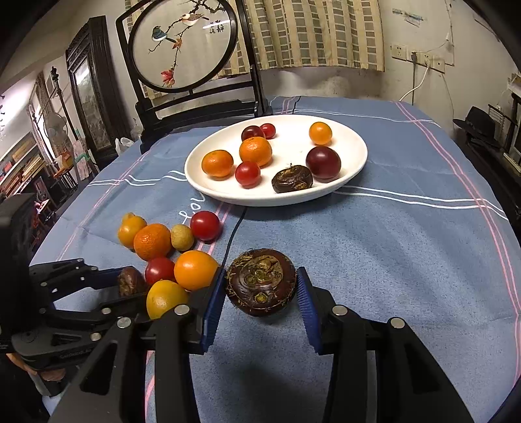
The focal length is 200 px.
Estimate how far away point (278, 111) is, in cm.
46.8
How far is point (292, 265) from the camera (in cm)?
11.5
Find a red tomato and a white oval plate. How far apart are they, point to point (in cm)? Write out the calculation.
Red tomato: pixel (205, 225), depth ~ 18.9 cm
White oval plate: pixel (292, 143), depth ~ 31.5 cm
Difference across the image ~ 17.1 cm
Depth difference = 31.5 - 18.9 = 12.6 cm
Distance = sqrt(difference across the image**2 + depth difference**2) = sqrt(17.1**2 + 12.6**2) = 21.2 cm
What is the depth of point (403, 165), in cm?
23.8
